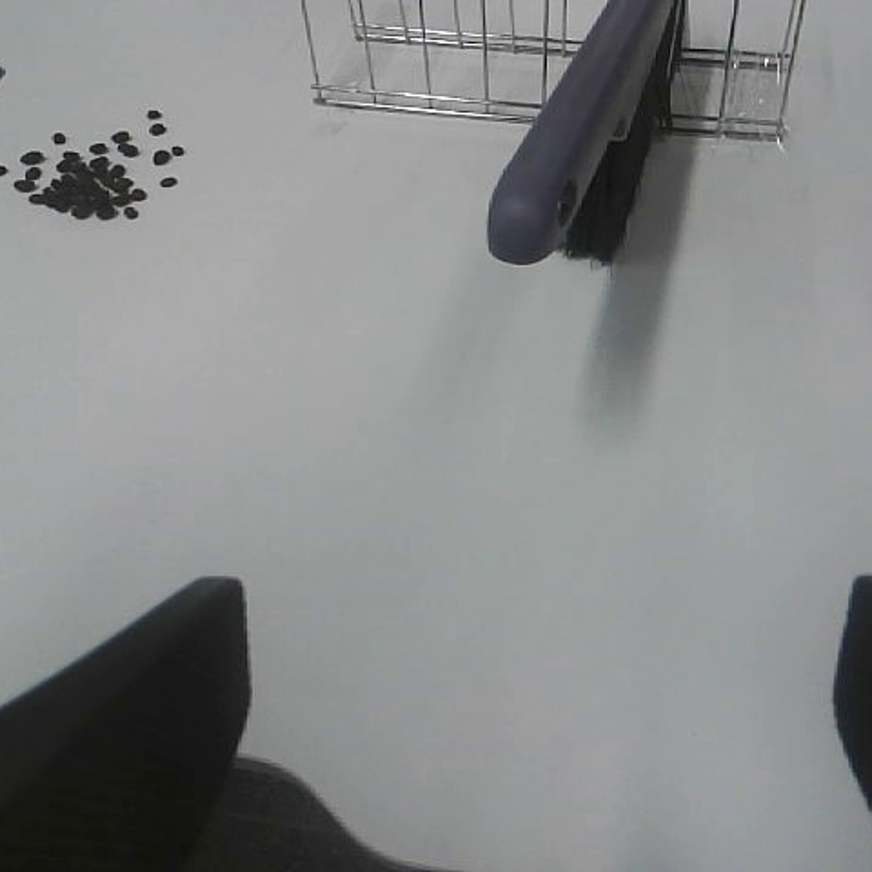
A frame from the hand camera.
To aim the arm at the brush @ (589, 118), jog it 2.4 cm to the right and 4.9 cm up.
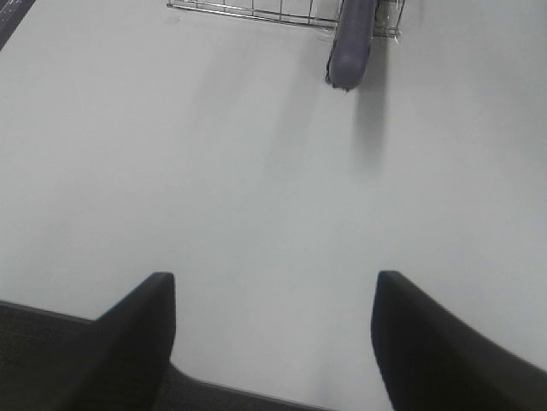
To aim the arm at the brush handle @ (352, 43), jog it 6.4 cm to the right and 6.1 cm up.
